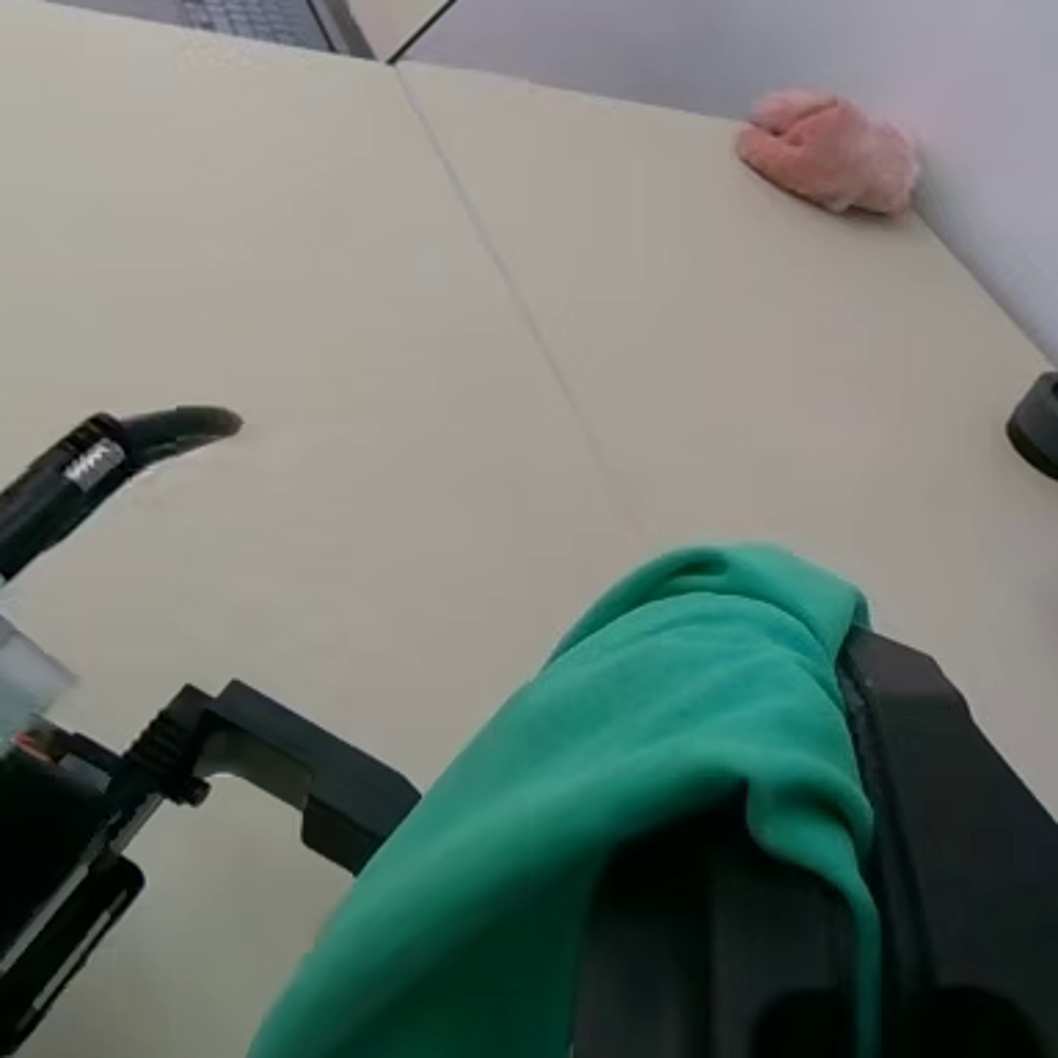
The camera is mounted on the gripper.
<question>So how long's the cloth at <811, 144>? I need it in m.</question>
<answer>Around 0.129 m.</answer>
<question>the cloth at <811, 144>, width
I need it in m.</question>
<answer>Around 0.070 m.</answer>
<question>Estimate the camera's range to the cloth at <811, 144>. I need it in m.</question>
<answer>Around 0.740 m.</answer>
